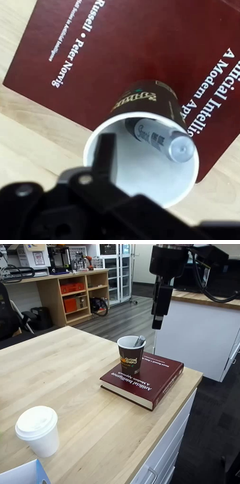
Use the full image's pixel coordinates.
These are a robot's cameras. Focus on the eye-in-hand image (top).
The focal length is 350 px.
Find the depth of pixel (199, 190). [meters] Roughly 0.449 meters.
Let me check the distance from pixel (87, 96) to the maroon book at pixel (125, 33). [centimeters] Just about 7.8 centimeters.
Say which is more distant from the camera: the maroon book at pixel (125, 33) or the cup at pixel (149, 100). That's the maroon book.
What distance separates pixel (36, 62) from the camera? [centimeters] Pixel (36, 62) sits about 35.6 centimeters away.
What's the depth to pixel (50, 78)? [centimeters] Its depth is about 36.3 centimeters.
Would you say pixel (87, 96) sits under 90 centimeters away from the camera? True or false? True.
